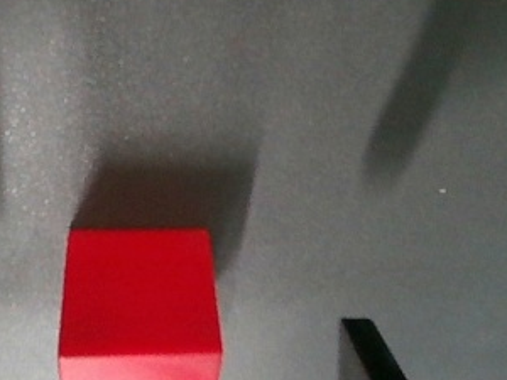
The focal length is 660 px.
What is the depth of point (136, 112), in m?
0.143
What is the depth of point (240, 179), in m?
0.158
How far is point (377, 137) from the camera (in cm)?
15.2
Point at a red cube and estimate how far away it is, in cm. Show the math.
Pixel: (141, 325)
Edge pixels: (59, 332), (220, 332)
Apparent span = 220 − 59 = 161 px
True span ≈ 3.5 cm
Depth = focal length × true span / apparent span = 660 × 3.5 / 161 = 14.3 cm
